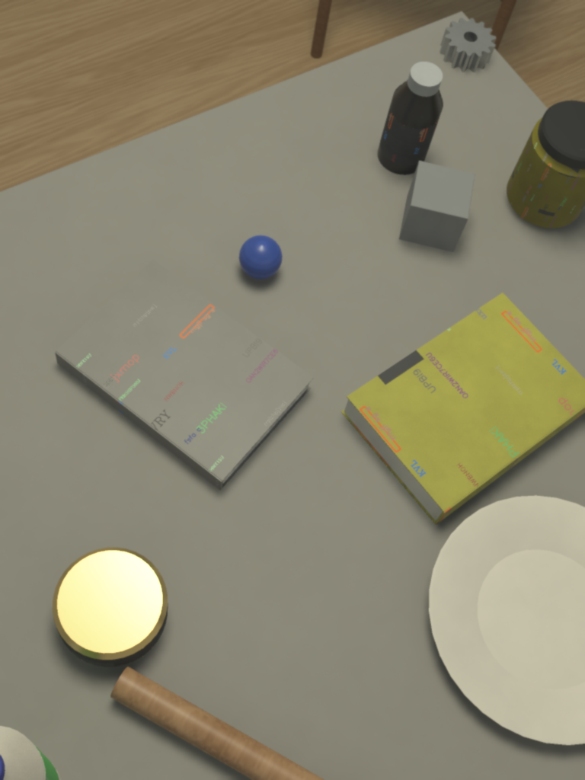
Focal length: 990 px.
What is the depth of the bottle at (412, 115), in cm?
99.9
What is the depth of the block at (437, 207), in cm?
91.6
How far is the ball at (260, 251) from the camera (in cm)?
87.5
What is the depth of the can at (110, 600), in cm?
73.0
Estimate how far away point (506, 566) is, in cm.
81.5
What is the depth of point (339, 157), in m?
0.99
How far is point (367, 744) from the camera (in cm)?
74.4
